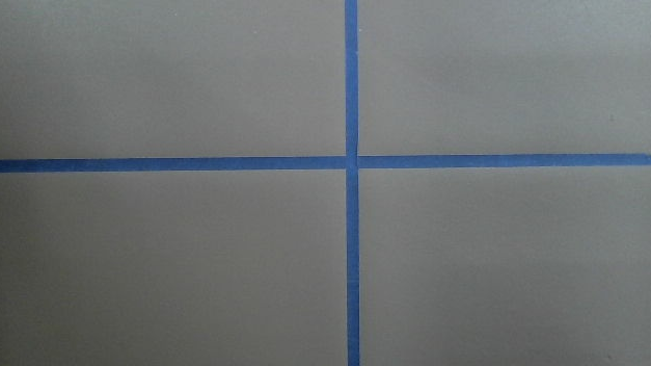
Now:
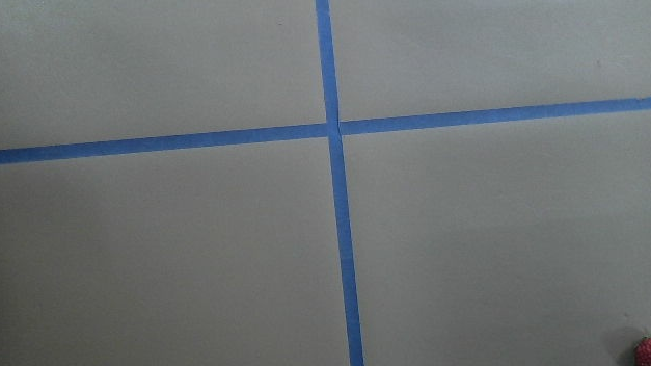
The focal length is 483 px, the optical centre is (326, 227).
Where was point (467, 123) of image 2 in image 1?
[478, 166]
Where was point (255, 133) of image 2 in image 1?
[279, 161]
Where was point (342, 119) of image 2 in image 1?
[360, 153]
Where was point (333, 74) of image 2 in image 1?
[356, 111]
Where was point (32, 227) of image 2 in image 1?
[75, 230]
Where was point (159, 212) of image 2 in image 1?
[187, 226]
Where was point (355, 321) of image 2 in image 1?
[355, 339]
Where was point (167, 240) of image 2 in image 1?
[193, 252]
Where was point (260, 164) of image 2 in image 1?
[281, 190]
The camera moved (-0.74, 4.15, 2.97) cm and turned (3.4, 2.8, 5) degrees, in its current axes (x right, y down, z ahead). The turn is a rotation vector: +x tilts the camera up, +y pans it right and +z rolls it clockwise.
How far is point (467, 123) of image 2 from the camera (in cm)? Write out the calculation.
In image 1: (478, 166)
Lens distortion: small
With the camera's turn undone = (478, 166) rotated by (-3.4, -2.8, -5) degrees = (447, 184)
Parallax in y = 184 - 123 = 61 px
Pixels from centre = 184 - 227 = -43 px
Depth = (focal length * move down - pixels from centre * move ahead) / parallax = (483 * 4.15 - (-43) * 2.97) / 61 = (2004.45 - (-127.71)) / 61 = 2132.16 / 61 = 35.0 cm
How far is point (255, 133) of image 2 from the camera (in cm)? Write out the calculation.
In image 1: (279, 161)
Lens distortion: small
With the camera's turn undone = (279, 161) rotated by (-3.4, -2.8, -5) degrees = (251, 195)
Parallax in y = 195 - 133 = 62 px
Pixels from centre = 195 - 227 = -32 px
Depth = (focal length * move down - pixels from centre * move ahead) / parallax = (483 * 4.15 - (-32) * 2.97) / 62 = (2004.45 - (-95.04)) / 62 = 2099.49 / 62 = 33.9 cm
